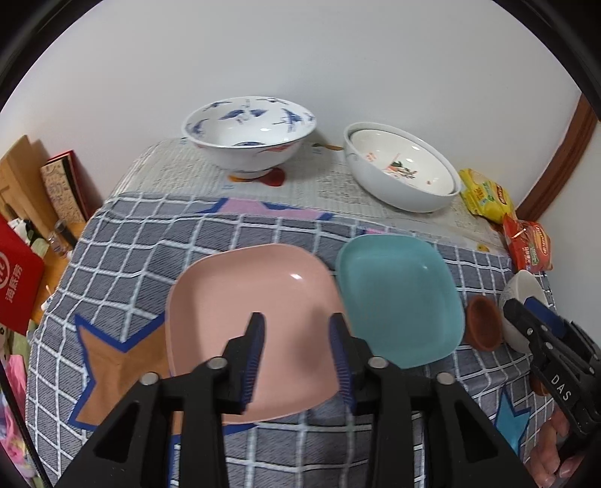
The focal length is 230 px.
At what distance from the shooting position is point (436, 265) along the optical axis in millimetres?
234

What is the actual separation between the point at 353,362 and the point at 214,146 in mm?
238

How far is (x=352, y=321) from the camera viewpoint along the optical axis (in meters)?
0.210

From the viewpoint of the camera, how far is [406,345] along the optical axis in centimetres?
20.1

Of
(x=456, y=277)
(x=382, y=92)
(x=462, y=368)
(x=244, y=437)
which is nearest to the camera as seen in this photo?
(x=244, y=437)

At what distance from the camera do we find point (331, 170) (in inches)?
13.55

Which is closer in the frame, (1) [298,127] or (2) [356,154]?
(2) [356,154]

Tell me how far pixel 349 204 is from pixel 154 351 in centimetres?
28.4

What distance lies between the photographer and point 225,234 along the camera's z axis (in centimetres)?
23.1

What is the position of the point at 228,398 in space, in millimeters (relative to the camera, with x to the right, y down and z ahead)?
(-22, 43, 61)

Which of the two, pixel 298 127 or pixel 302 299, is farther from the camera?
pixel 298 127

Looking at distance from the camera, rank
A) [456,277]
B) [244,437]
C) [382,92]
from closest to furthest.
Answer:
[244,437]
[456,277]
[382,92]

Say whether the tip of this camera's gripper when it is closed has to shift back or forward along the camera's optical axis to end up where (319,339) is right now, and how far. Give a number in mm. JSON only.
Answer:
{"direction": "forward", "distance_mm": 52}

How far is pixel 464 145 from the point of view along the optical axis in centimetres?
34.6

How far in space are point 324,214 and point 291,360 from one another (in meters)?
0.166

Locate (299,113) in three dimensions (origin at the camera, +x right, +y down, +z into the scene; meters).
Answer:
(0.005, -0.221, 0.294)

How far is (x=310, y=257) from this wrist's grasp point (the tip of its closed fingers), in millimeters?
81

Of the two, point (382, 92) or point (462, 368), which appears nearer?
point (462, 368)

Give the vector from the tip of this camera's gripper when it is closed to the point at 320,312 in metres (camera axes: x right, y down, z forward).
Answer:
(0.021, 0.009, 0.061)

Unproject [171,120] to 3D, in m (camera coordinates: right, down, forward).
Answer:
(-0.237, -0.267, 0.330)

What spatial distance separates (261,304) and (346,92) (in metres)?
0.355

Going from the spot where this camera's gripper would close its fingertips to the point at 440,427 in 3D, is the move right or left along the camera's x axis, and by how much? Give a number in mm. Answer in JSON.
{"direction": "right", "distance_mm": 43}

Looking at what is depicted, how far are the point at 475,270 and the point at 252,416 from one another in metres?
0.331

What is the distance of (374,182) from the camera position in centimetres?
26.6

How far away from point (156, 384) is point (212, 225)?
195mm

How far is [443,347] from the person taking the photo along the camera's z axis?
18.6 cm

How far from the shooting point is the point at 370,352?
0.271 ft
